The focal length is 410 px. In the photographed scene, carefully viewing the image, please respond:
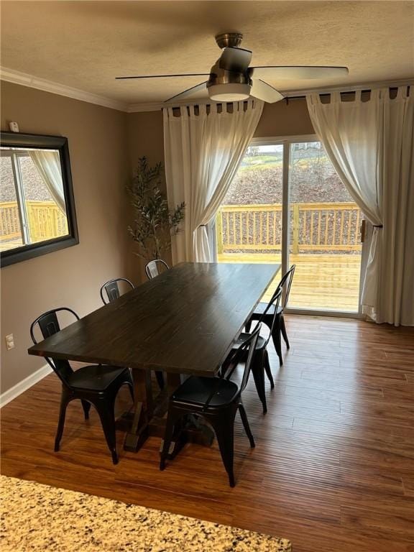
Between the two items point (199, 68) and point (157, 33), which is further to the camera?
point (199, 68)

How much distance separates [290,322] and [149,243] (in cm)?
201

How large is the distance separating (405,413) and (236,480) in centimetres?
137

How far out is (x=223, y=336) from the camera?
2365 mm

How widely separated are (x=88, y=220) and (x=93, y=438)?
2.35 metres

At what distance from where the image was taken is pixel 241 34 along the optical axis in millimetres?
2477

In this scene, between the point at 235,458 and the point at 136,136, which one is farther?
the point at 136,136

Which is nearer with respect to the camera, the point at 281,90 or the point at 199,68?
the point at 199,68

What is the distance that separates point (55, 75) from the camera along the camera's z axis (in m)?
3.37

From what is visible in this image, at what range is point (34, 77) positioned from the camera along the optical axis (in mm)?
3383

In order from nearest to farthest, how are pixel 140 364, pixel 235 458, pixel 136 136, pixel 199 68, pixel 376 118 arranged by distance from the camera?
pixel 140 364, pixel 235 458, pixel 199 68, pixel 376 118, pixel 136 136

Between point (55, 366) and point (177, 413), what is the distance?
2.69 ft

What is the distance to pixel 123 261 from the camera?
5.05 m

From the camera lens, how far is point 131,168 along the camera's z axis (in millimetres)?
5102

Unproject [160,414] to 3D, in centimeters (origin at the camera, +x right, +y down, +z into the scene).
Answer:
(-33, 99, 291)

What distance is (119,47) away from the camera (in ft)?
8.71

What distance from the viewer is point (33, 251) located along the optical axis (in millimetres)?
3459

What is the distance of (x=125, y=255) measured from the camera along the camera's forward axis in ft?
16.7

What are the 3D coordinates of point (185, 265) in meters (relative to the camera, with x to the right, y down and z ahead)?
(-0.22, -0.11, 4.23)

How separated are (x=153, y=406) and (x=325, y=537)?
135cm

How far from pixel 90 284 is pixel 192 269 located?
1.18 metres

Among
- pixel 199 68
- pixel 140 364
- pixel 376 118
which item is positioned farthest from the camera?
pixel 376 118

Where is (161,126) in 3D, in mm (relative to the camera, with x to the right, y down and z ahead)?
(-547, -1787, 4891)
